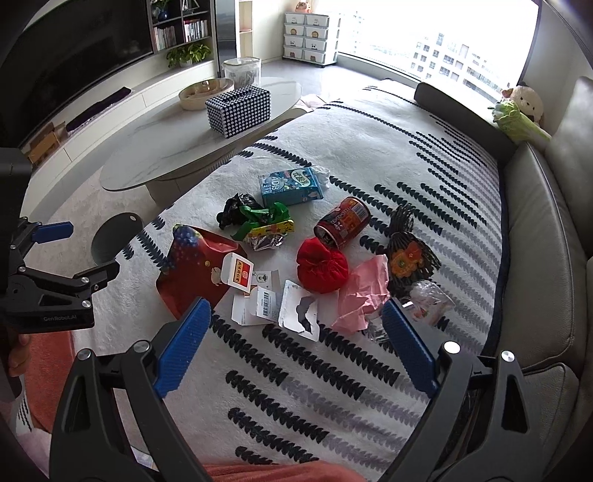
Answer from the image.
Is the part of the grey round bin near (113, 237) lost if only the right half of the frame is kept? -> yes
Compared with panning right, does panning the camera left carry less or more chance of the red snack bag near (193, 267) blocking the middle of the view? -> more
